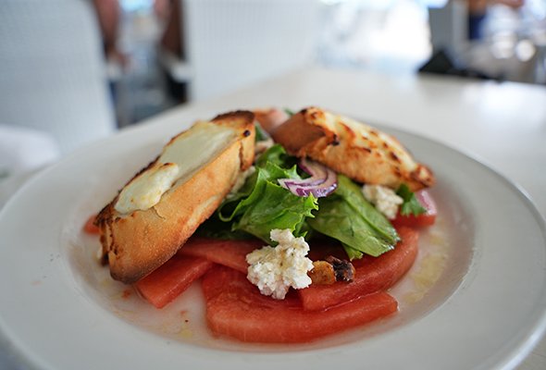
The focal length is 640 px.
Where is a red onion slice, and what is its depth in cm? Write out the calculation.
Location: (314, 182)
Opposite edges: (279, 183), (337, 178)
Size in the image = sqrt((337 - 279)**2 + (183 - 178)**2) = 58 px
Real size ~ 2.9 cm
Distance from the camera = focal length * real size / size in the image = 640 * 2.9 / 58 = 32.0 cm
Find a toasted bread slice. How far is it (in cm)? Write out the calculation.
Location: (175, 194)
Opposite edges: (110, 272), (251, 113)
Size in the image = sqrt((251 - 110)**2 + (272 - 113)**2) = 213 px
Real size ~ 9.6 cm
Distance from the camera = focal length * real size / size in the image = 640 * 9.6 / 213 = 28.8 cm
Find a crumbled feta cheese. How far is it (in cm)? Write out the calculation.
Location: (280, 265)
Opposite edges: (258, 288), (304, 240)
Size in the image = sqrt((304 - 258)**2 + (288 - 240)**2) = 66 px
Real size ~ 2.9 cm
Distance from the camera = focal length * real size / size in the image = 640 * 2.9 / 66 = 28.1 cm
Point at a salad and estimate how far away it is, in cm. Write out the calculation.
Location: (296, 249)
Opposite edges: (135, 288), (435, 215)
Size in the image = sqrt((435 - 135)**2 + (288 - 215)**2) = 309 px
Real size ~ 14.3 cm
Distance from the camera = focal length * real size / size in the image = 640 * 14.3 / 309 = 29.6 cm
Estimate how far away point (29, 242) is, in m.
0.294
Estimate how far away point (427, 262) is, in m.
0.314
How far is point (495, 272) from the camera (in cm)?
27.3
